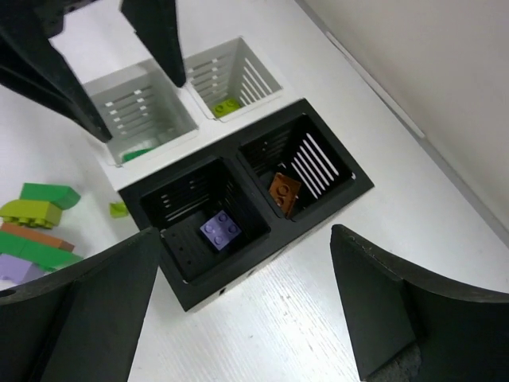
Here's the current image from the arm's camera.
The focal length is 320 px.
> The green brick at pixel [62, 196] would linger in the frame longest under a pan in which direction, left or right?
Left.
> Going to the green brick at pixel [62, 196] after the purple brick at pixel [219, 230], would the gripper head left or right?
Left.
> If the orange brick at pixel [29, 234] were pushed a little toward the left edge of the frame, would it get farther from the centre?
Yes.
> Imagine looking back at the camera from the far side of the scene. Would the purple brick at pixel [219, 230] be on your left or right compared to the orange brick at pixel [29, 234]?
Left.
